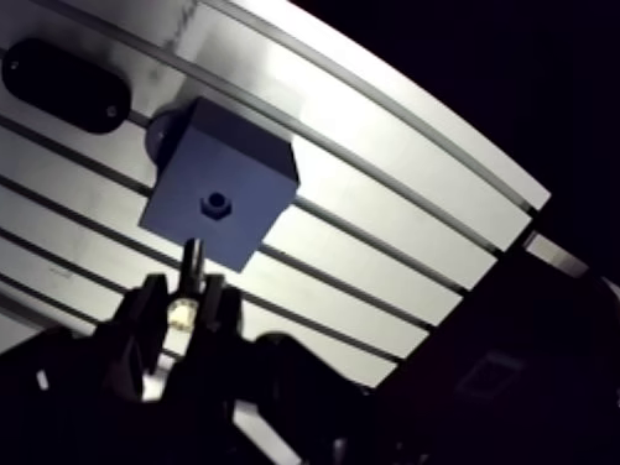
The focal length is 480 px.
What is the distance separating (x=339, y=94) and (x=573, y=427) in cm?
271.4

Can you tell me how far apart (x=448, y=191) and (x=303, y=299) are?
0.156 m

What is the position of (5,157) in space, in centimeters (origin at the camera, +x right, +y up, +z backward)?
(-23.8, 6.1, -31.5)

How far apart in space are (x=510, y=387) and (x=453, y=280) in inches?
78.40

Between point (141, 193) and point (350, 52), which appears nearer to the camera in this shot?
point (350, 52)

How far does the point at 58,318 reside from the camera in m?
0.401

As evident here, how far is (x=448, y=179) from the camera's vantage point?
36.8cm

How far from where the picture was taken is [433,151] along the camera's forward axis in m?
0.354

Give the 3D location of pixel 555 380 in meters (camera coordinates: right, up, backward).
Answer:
(1.252, -0.730, -2.084)

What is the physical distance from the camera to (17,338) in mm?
391

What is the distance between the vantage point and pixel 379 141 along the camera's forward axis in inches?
13.62

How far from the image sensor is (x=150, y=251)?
0.379 metres

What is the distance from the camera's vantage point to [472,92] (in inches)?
48.87

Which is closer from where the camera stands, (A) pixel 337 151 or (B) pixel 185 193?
(B) pixel 185 193

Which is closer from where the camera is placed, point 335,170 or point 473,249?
point 335,170

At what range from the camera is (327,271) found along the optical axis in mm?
400

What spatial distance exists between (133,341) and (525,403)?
2494 mm
